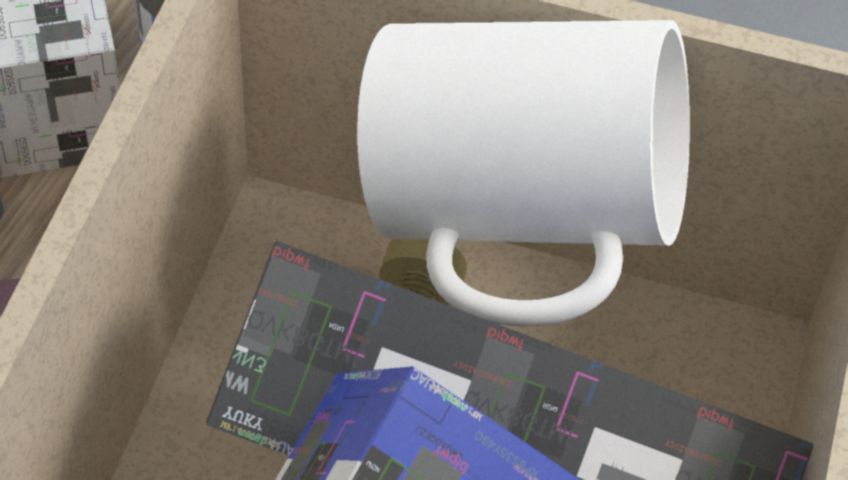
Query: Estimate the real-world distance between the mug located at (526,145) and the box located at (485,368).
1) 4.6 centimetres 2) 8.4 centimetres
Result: 2
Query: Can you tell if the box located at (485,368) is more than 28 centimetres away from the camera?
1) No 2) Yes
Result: 2
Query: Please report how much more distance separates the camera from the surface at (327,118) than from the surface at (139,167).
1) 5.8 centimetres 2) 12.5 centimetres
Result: 2
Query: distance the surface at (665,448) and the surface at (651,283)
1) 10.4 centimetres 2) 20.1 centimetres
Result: 2
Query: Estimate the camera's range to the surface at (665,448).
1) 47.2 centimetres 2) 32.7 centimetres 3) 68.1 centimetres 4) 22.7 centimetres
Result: 3
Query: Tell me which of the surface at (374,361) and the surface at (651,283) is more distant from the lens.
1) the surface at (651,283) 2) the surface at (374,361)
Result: 1
